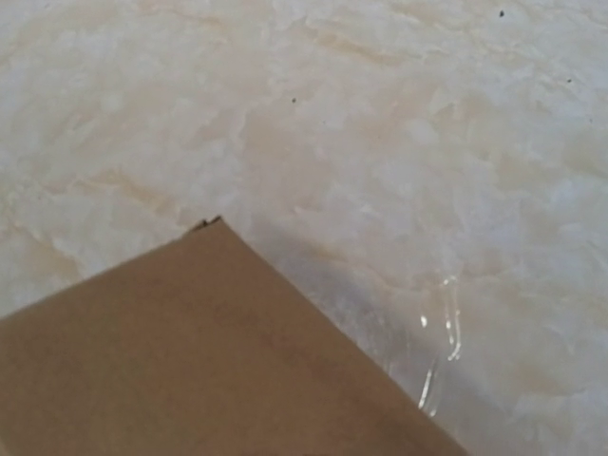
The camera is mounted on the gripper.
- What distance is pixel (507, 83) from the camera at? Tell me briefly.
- Depth: 25.5 cm.
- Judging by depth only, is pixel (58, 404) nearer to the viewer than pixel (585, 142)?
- Yes.
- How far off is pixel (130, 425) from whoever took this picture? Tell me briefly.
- Maybe 11.4 cm.
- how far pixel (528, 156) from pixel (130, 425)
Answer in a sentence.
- It comes to 21.5 cm.
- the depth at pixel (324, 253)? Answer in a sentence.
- I'd say 21.1 cm.
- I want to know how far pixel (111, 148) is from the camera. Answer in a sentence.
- Its depth is about 24.8 cm.
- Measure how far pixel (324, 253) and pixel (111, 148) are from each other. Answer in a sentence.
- The distance is about 12.9 cm.
